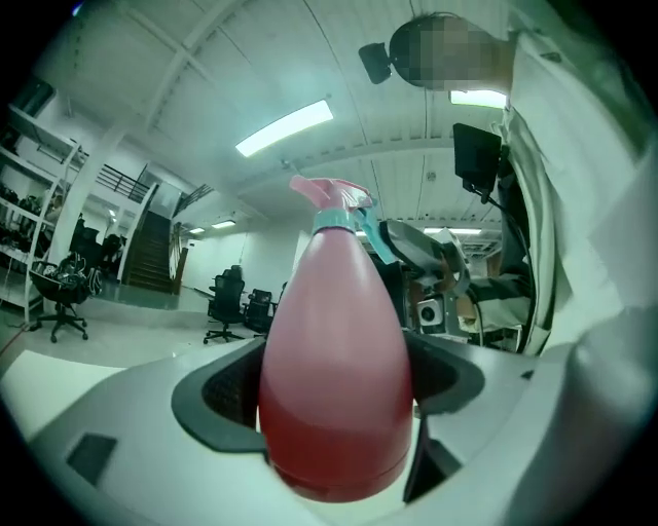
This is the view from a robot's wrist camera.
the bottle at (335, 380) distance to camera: 7 cm
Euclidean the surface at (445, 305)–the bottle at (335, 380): 15 cm
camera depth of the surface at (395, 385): 7 cm
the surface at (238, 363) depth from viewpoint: 7 cm
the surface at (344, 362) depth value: 7 cm
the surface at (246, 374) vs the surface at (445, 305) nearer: the surface at (246, 374)
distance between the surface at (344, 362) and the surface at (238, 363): 6 cm
